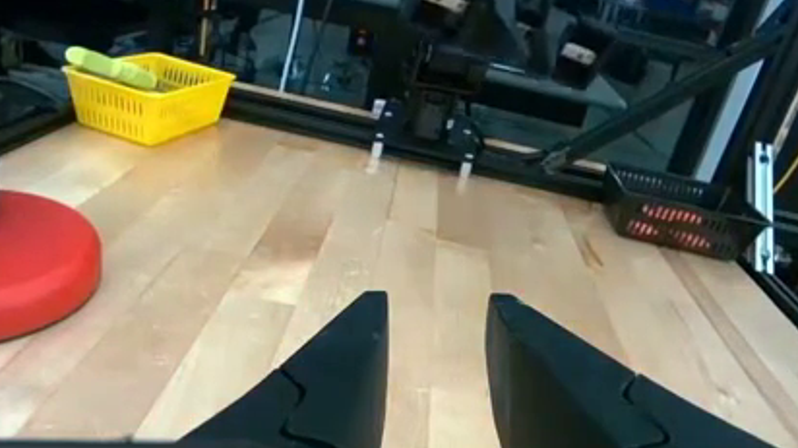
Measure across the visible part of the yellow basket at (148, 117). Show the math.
Physical size ≈ 15.8 cm
Opposite edges: (74, 99), (225, 99)
Size in the image = 225 - 74 = 151 px
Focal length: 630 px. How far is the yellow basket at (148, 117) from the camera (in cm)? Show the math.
Distance = focal length × physical size / size in the image = 630 × 15.8 / 151 = 65.9 cm
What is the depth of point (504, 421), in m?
0.092
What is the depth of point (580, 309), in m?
0.495
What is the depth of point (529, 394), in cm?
8.2
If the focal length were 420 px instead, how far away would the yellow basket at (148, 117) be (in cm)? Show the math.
Distance = focal length × physical size / size in the image = 420 × 15.8 / 151 = 43.9 cm
